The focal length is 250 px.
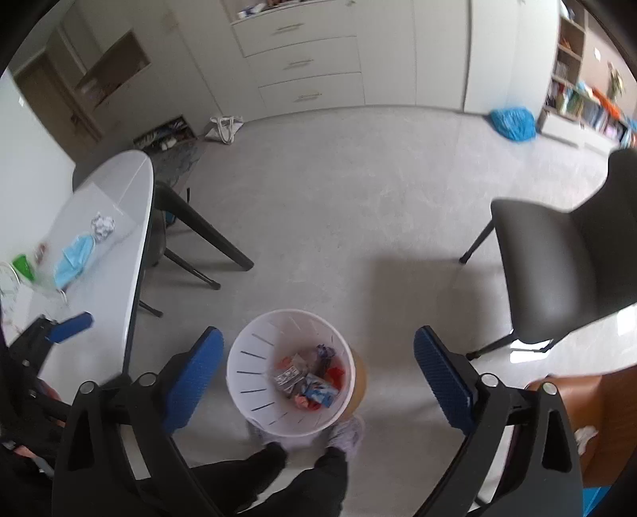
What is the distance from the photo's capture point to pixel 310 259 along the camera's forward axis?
3.701 feet

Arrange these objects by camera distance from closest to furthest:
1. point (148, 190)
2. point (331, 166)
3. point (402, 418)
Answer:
point (148, 190) < point (402, 418) < point (331, 166)

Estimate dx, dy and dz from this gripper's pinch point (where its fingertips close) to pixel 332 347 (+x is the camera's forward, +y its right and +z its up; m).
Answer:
(0.463, 0.035, -0.179)

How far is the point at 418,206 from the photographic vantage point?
44.94 inches

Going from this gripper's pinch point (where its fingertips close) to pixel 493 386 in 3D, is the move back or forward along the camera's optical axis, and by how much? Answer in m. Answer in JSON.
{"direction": "back", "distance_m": 0.065}

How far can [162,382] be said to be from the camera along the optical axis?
0.07m

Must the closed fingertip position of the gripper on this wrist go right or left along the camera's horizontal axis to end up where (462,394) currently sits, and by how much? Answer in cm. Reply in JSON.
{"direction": "right", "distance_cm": 5.1}

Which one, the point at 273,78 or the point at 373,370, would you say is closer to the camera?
the point at 373,370

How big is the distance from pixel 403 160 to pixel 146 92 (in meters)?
2.26

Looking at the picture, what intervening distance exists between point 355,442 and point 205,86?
2447 millimetres

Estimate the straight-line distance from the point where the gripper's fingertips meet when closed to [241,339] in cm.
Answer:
39.6

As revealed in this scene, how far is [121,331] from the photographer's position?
27.0 cm

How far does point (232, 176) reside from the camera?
1.54 metres

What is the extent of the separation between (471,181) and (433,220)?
0.41m

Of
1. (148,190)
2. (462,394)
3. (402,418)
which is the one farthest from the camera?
(402,418)

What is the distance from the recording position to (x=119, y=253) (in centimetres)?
34.8

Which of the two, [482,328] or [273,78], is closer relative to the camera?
[482,328]

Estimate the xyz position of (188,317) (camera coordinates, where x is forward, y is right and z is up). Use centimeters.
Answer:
(111.9, -67.1, -28.6)

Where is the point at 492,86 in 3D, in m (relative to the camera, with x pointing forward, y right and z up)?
(1.109, 1.297, 1.307)

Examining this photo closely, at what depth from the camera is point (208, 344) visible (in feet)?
0.34

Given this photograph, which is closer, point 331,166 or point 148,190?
point 148,190

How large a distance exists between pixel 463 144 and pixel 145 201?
1.72 meters

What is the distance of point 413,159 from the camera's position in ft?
4.25

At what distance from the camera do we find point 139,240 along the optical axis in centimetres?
34.6

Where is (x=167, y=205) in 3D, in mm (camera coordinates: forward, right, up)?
(662, -480, 180)

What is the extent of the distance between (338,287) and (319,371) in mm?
493

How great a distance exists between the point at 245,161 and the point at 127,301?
1.53m
